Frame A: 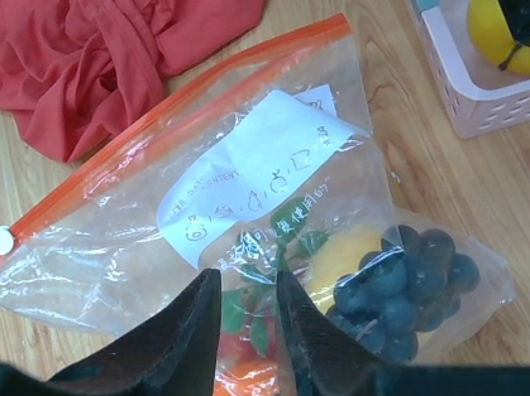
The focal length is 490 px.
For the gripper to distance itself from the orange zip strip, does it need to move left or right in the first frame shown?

right

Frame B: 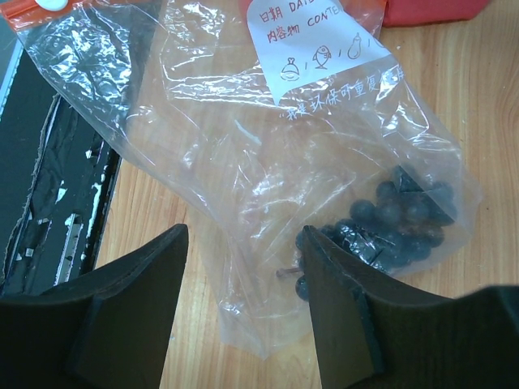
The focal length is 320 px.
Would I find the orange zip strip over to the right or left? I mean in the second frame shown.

left

